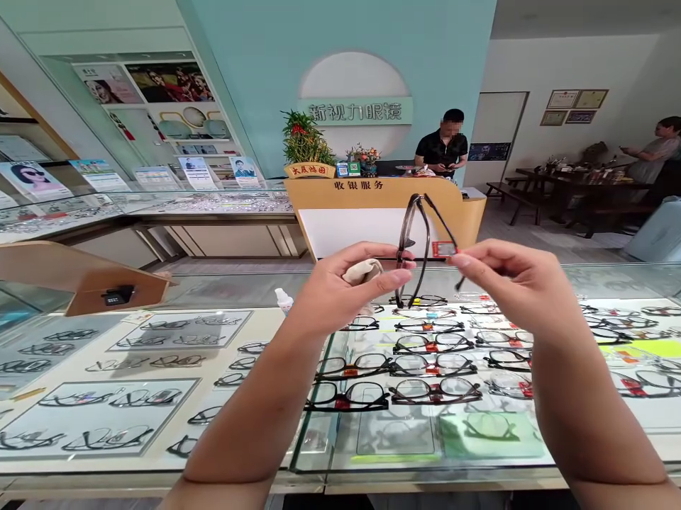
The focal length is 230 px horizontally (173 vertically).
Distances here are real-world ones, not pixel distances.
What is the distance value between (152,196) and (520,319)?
11.501ft

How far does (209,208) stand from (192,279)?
4.418 ft

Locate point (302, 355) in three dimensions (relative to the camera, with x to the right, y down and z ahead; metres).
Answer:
(-0.032, 0.123, 0.226)

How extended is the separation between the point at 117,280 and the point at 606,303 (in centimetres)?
153.9

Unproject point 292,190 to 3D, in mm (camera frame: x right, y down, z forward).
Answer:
(-319, -606, 1711)

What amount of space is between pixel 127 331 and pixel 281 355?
0.996 metres

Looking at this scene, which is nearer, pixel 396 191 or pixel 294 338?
pixel 294 338

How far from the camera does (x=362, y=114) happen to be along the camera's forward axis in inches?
88.50

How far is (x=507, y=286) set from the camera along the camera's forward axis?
157 millimetres

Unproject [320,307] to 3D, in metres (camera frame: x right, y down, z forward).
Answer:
(-0.015, 0.059, 0.205)

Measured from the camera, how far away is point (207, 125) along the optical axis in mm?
2650

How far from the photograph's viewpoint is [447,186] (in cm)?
141.5

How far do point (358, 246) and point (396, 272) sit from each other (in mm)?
51

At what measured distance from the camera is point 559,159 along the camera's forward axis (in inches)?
98.00

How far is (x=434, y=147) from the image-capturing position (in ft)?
6.063

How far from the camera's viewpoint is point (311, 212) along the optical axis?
173.1 cm

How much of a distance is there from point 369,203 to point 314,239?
1.961 ft

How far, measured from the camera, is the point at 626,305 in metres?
0.579

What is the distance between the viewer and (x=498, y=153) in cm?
341.2
